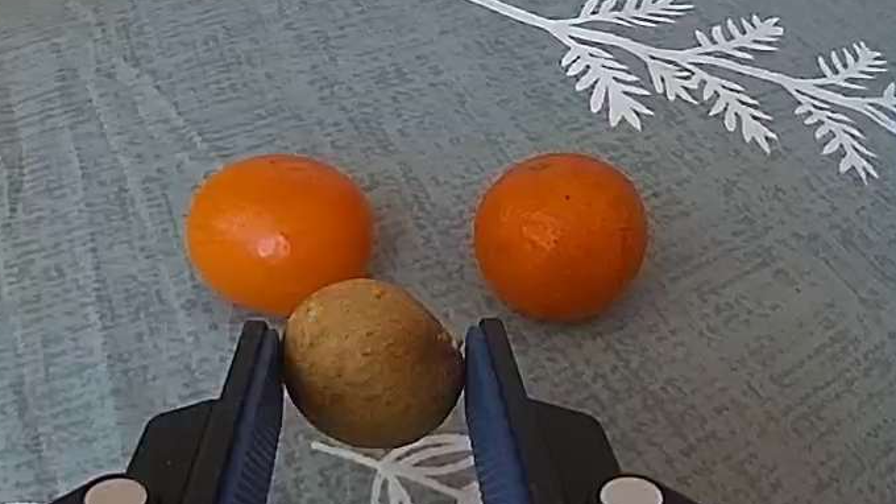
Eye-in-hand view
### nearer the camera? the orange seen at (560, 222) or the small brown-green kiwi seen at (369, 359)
The closer one is the small brown-green kiwi.

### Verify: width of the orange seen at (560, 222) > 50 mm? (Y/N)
N

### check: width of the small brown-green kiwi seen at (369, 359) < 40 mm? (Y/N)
Y

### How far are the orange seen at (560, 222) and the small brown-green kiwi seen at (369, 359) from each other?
approx 65 mm

